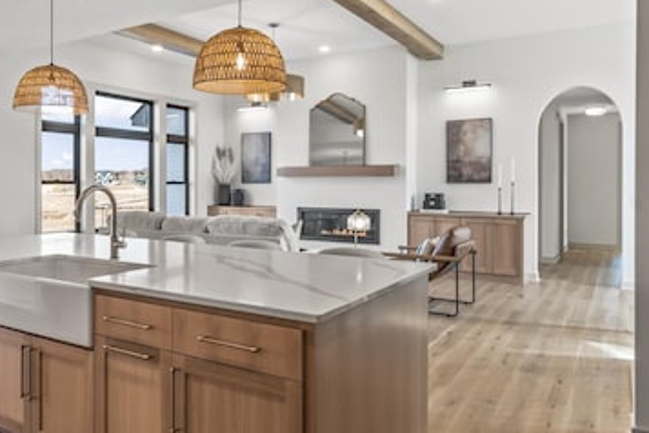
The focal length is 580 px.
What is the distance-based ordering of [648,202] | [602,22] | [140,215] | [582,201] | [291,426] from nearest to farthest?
[291,426] < [648,202] < [140,215] < [602,22] < [582,201]

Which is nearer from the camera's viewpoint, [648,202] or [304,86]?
[648,202]

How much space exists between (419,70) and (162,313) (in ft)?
22.4

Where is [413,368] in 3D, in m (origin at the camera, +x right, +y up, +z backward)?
(0.36, -0.63, -2.56)

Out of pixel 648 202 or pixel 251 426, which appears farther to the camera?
pixel 648 202

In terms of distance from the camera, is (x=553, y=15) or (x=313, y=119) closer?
(x=553, y=15)

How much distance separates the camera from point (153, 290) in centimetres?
202

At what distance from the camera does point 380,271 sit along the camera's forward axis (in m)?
2.49

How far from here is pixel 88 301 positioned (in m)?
2.18

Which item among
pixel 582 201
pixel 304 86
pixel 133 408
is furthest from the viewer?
pixel 582 201

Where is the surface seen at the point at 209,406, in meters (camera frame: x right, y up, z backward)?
(-0.39, -0.63, -1.93)

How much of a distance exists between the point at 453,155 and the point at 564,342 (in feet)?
12.1

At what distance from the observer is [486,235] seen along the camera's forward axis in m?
7.46

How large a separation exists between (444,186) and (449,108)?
1.06 m

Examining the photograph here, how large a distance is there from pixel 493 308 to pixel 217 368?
447 centimetres

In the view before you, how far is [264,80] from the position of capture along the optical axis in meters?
2.67

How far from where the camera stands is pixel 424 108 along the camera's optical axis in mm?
8220

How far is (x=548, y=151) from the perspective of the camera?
32.4 feet

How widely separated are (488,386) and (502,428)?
0.59 meters

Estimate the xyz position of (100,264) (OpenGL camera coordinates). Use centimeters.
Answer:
(-114, -25, -281)

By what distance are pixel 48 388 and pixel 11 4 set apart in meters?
2.94

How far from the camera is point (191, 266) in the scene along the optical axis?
254cm

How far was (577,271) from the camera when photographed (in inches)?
336
